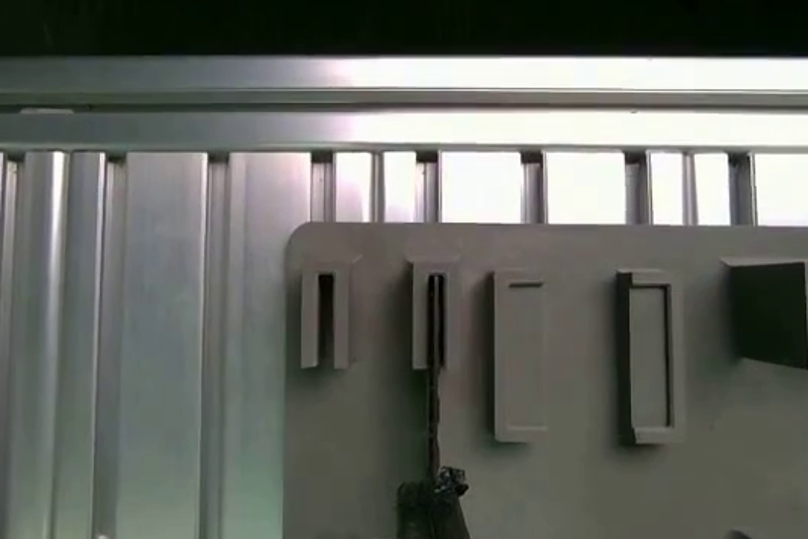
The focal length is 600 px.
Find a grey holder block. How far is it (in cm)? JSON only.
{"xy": [798, 309], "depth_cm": 18.1}
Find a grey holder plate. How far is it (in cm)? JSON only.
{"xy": [619, 423], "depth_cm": 21.4}
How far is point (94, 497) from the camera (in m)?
0.220
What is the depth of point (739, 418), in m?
0.214
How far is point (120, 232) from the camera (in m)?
0.225
